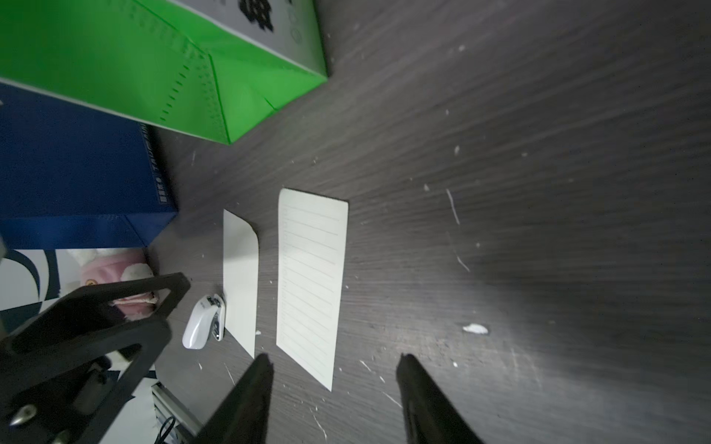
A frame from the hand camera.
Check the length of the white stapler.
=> Somewhere around 2.3 inches.
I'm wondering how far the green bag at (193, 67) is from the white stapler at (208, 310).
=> Around 9.0 inches, point to point.
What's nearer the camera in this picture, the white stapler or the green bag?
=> The green bag, it seems.
